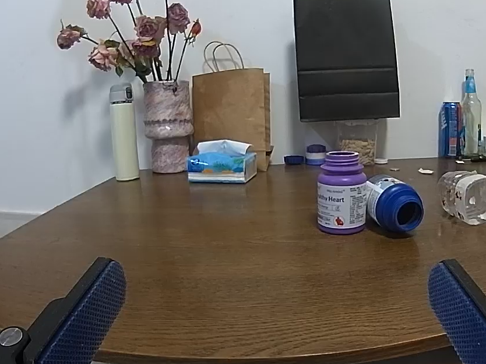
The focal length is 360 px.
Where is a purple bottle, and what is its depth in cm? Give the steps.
Location: (341, 201)
Edges: (340, 234), (342, 151)
Span in pixels = √((342 - 340)² + (234 - 151)²) = 83 px
Physical span ≈ 10.5 cm
Distance from the camera = focal length · physical span / span in pixels = 360 · 10.5 / 83 = 45.5 cm
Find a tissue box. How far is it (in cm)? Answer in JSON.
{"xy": [221, 169], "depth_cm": 76.9}
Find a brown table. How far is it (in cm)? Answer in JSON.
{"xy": [220, 287], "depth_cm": 32.6}
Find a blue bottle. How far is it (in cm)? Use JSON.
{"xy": [392, 204], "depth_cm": 41.7}
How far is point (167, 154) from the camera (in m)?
0.910
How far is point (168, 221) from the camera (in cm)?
52.8
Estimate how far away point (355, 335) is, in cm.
24.0
